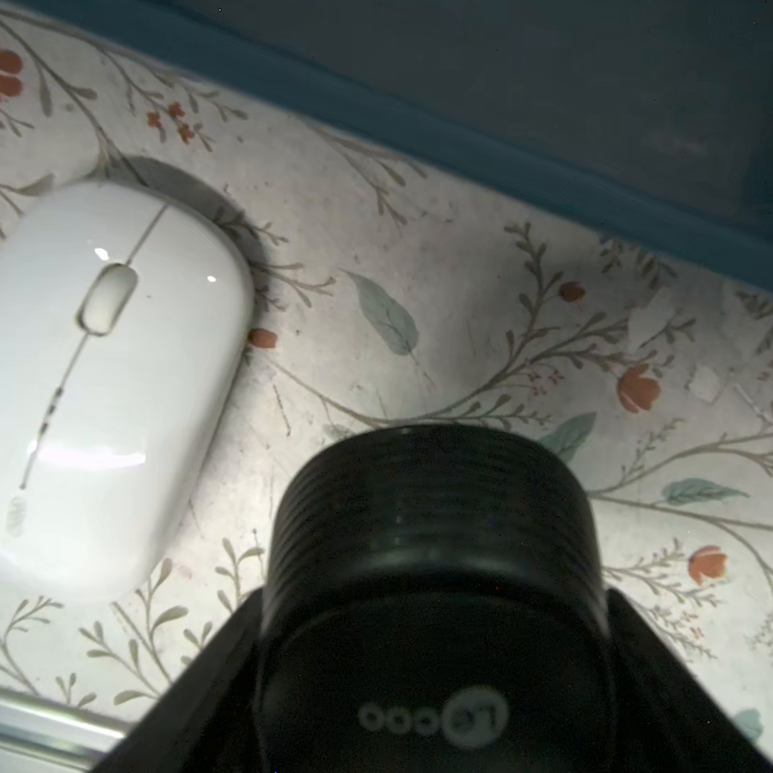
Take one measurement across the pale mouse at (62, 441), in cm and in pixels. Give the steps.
Physical size ≈ 9.2 cm
Edges: (12, 579), (153, 194)
Size in pixels = sqrt((153 - 12)^2 + (579 - 194)^2) = 410 px
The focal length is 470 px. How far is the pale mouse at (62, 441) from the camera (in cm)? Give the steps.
Depth = focal length * physical size / size in pixels = 470 * 9.2 / 410 = 10.5 cm
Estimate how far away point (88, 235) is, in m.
0.11
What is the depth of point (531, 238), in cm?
12.4
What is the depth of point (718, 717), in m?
0.06
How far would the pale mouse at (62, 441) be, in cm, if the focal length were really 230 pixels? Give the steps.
Depth = focal length * physical size / size in pixels = 230 * 9.2 / 410 = 5.2 cm
